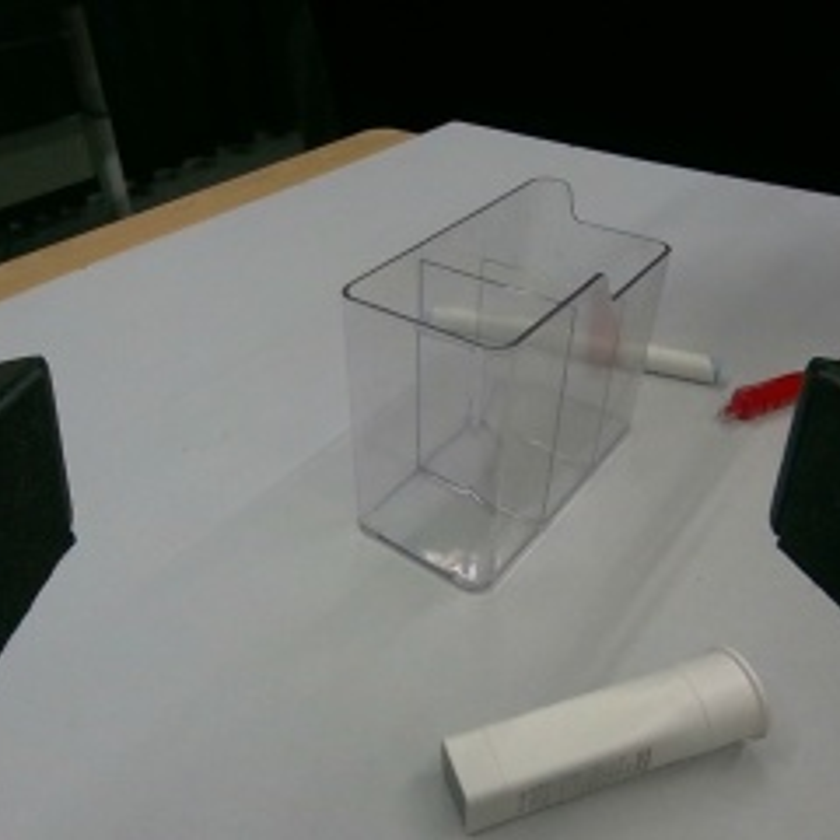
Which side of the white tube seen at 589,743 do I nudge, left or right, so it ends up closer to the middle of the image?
Right.

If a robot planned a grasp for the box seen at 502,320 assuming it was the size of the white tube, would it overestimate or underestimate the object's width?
Underestimate.

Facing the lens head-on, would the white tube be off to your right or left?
Left.

